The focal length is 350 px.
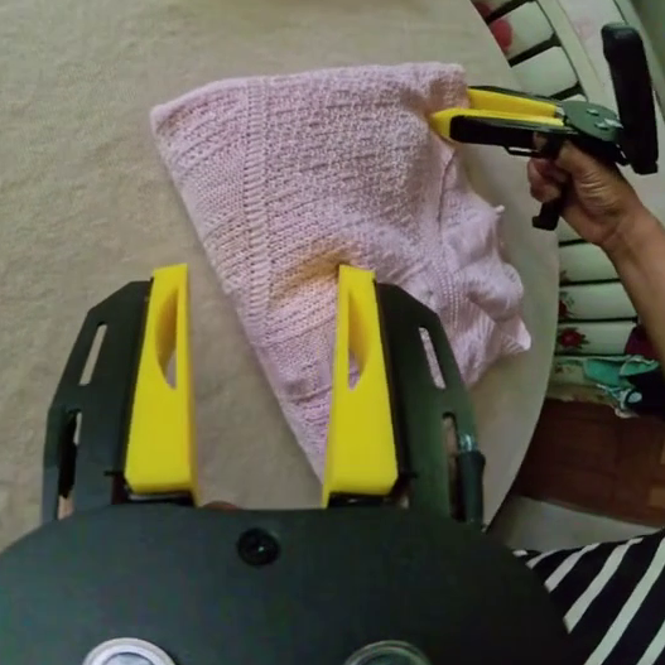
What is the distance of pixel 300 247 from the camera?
18.6cm

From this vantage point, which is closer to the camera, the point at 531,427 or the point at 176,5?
the point at 176,5

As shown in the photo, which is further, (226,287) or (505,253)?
(505,253)

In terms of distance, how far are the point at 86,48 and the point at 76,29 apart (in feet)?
0.057

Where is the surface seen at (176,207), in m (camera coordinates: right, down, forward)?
(-0.085, -0.067, 0.172)

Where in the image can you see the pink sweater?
(341,212)

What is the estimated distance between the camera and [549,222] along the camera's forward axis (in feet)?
1.002

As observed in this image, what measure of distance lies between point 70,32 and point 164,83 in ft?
0.237

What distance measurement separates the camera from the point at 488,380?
0.376 meters

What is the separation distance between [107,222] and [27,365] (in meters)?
0.085

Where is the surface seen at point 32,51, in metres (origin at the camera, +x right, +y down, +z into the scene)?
(-0.165, -0.154, 0.107)

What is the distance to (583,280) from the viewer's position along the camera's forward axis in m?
0.934

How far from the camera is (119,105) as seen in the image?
146 millimetres

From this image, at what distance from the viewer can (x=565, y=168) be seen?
0.814ft

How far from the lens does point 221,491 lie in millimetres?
188

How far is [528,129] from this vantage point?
0.230m

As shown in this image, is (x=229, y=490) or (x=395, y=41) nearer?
(x=229, y=490)

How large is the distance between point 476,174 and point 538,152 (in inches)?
4.45
